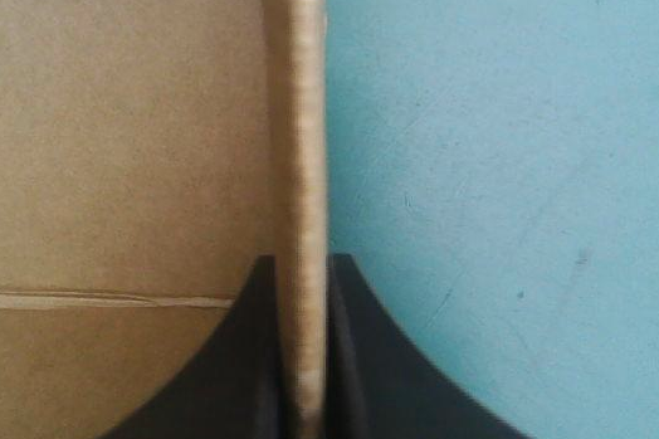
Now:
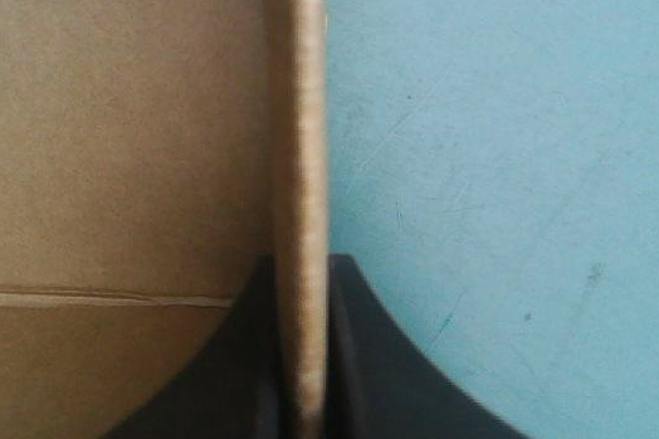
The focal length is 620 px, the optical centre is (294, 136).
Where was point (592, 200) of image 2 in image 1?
[579, 195]
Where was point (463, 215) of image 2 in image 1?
[464, 204]
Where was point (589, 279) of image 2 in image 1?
[576, 264]
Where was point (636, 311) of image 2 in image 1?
[621, 294]
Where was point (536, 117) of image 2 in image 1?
[528, 122]
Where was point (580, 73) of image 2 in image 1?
[567, 86]
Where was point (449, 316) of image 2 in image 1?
[451, 291]
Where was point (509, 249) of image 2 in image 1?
[505, 235]
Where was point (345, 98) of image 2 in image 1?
[364, 104]
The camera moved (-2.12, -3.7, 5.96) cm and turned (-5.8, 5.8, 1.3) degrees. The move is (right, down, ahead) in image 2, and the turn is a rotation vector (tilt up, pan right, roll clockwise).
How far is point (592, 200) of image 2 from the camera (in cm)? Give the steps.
Same point in image 1: (579, 195)
Lens distortion: small
Corrected for the turn = (579, 195) rotated by (5.8, -5.8, -1.3) degrees = (506, 125)
Parallax in x = 506 - 592 = -86 px
Pixels from centre = 506 - 294 = 212 px
Depth = (focal length · move right - pixels from centre · move ahead) / parallax = (620 · (-2.12) - 212 · 5.96) / (-86) = (-1314.4 - 1263.52) / (-86) = -2577.92 / (-86) = 30.0 cm
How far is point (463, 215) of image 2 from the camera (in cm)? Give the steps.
Same point in image 1: (464, 204)
Lens distortion: small
Corrected for the turn = (464, 204) rotated by (5.8, -5.8, -1.3) degrees = (398, 137)
Parallax in y = 137 - 215 = -78 px
Pixels from centre = 137 - 136 = 1 px
Depth = (focal length · move down - pixels from centre · move ahead) / parallax = (620 · (-3.7) - 1 · 5.96) / (-78) = (-2294 - 5.96) / (-78) = -2299.96 / (-78) = 29.5 cm
